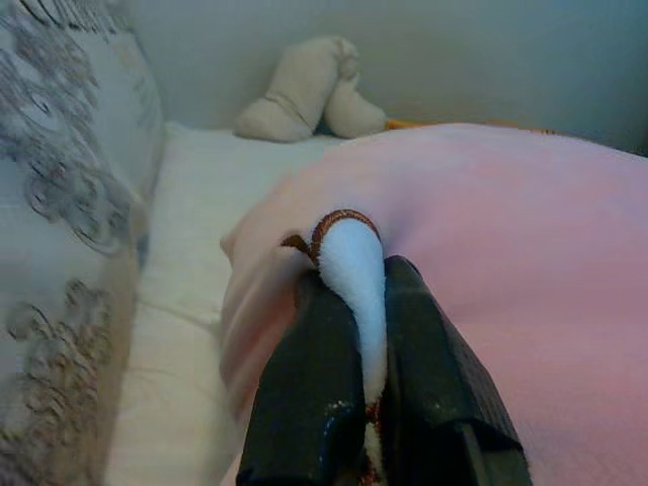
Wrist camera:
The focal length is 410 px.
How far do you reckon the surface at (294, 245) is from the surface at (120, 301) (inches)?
roughly 13.5 in
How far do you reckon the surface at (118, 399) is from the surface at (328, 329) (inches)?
roughly 13.1 in
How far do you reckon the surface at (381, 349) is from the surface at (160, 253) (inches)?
roughly 21.2 in
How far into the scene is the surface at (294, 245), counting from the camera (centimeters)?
roughly 8.6 cm
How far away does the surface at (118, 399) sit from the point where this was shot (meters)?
roughly 0.328 m
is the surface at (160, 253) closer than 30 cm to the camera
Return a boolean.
false
